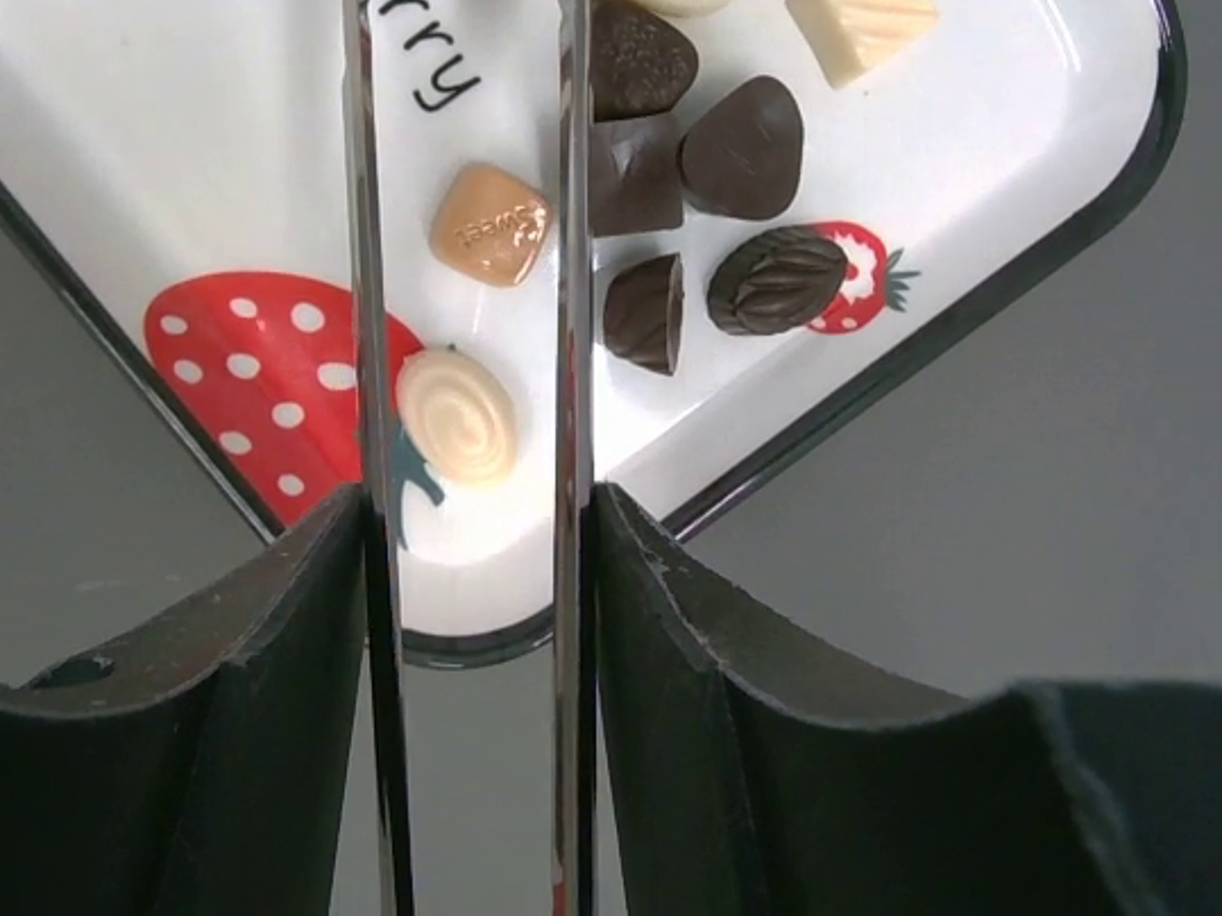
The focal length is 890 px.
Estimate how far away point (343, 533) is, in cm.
11.7
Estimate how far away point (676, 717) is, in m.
0.08
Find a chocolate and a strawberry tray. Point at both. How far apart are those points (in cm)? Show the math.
Chocolate: pixel (749, 146), depth: about 21.4 cm
Strawberry tray: pixel (119, 100), depth: about 20.8 cm
Offset across the image: about 15.0 cm
Depth offset = 21.4 - 20.8 = 0.6 cm
Distance = sqrt(offset across the image^2 + depth offset^2) = sqrt(15.0^2 + 0.6^2) = 15.0 cm
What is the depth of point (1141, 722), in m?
0.03
